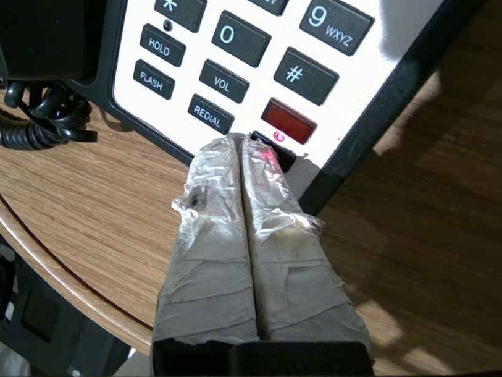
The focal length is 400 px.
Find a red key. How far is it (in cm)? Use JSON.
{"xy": [288, 122], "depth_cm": 10.9}
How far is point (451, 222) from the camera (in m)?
0.128
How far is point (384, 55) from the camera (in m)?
0.090
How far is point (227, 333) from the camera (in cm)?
7.0
